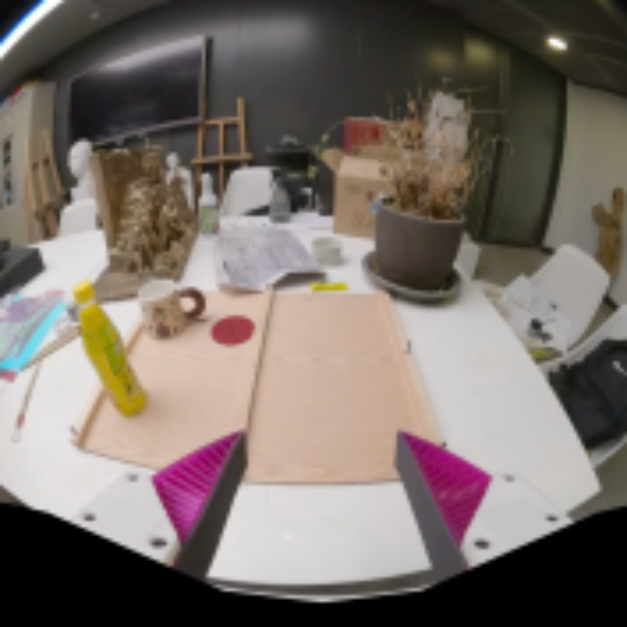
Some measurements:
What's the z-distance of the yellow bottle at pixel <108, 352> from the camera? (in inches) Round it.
14
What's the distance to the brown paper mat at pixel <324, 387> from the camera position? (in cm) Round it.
49
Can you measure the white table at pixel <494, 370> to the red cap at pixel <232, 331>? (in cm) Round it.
53
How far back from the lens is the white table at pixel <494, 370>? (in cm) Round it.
53
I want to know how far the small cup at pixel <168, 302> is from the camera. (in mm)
549
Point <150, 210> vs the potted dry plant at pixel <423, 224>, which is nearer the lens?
potted dry plant at pixel <423, 224>
